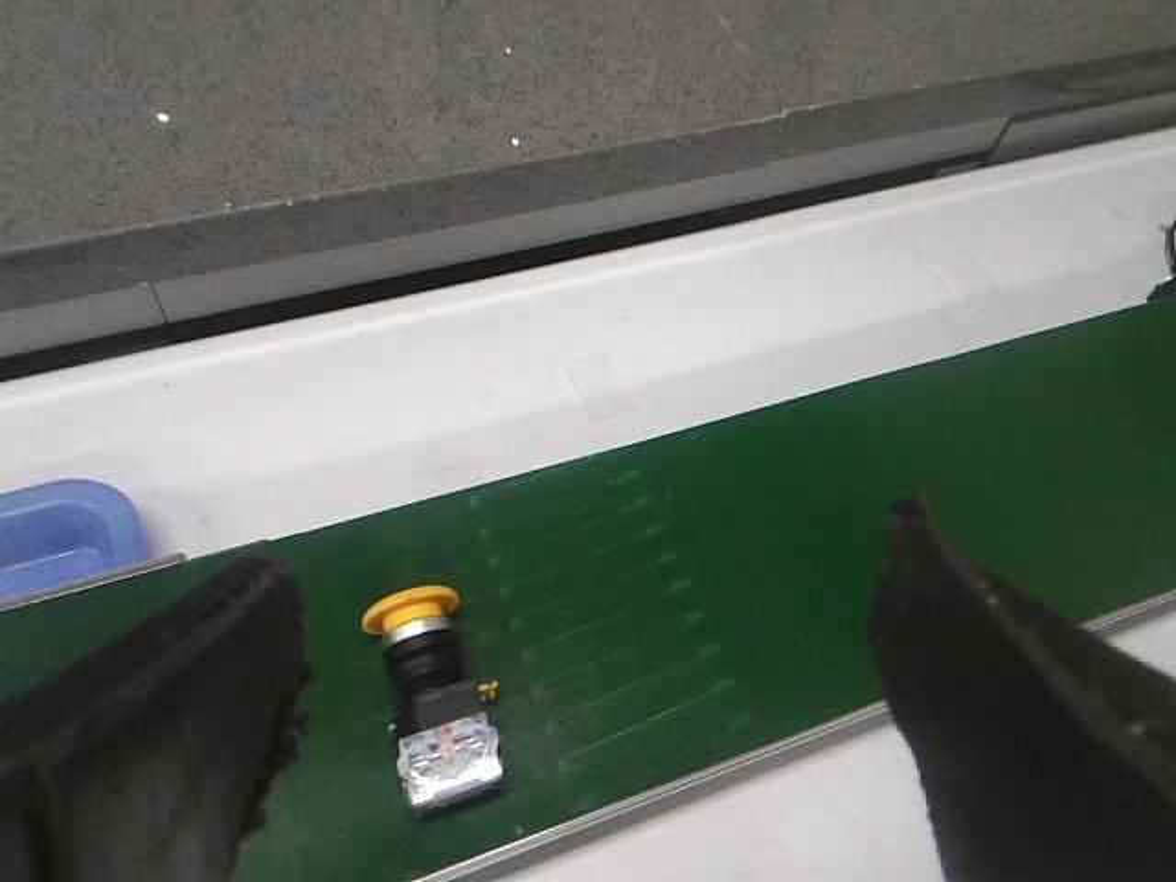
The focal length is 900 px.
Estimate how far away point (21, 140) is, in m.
0.471
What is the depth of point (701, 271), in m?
0.596
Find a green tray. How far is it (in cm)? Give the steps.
Location: (667, 588)
Opposite edges: (664, 437), (749, 748)
Size in the image = √((749 - 664)² + (748 - 437)²) = 322 px
True size ≈ 14.4 cm
Distance from the camera = focal length × true size / size in the image = 900 × 14.4 / 322 = 40.2 cm
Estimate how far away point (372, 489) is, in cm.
48.1
